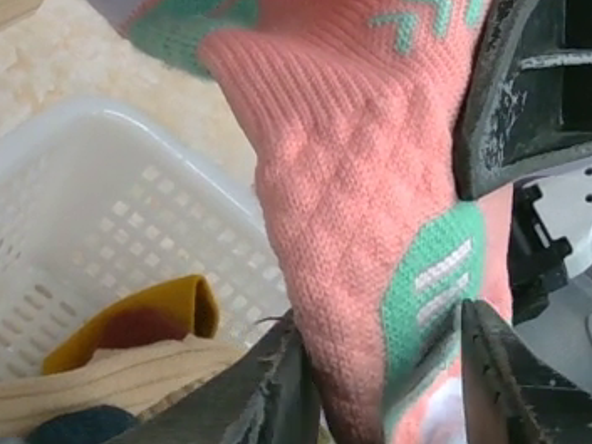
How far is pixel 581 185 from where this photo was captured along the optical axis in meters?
0.493

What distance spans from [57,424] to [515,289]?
0.307 meters

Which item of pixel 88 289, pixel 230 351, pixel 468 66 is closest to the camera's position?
pixel 468 66

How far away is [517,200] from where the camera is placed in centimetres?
50.6

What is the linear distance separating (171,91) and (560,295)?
484mm

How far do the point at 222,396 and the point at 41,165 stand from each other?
0.915 feet

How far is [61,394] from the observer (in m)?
0.314

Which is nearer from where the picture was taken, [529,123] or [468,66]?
[468,66]

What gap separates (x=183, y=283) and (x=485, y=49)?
10.48 inches

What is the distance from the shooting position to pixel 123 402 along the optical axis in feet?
1.077

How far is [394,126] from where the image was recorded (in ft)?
0.398

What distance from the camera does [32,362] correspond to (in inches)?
15.26

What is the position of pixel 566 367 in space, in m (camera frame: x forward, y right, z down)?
(0.713, 0.277, 0.149)

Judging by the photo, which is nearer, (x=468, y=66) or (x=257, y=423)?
(x=257, y=423)

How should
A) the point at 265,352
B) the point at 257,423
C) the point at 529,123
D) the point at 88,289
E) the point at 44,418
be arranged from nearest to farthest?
the point at 257,423
the point at 265,352
the point at 529,123
the point at 44,418
the point at 88,289

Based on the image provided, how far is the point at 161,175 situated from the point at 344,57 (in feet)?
0.902

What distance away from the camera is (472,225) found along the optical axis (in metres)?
0.140

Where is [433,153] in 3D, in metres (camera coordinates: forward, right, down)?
(0.126, 0.024, -0.012)

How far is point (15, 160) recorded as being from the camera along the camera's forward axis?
32.5 cm

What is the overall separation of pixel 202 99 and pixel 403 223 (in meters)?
0.501

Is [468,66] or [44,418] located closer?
[468,66]

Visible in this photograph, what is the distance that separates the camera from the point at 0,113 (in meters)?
0.473

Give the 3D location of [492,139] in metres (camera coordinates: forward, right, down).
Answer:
(0.134, 0.037, -0.016)
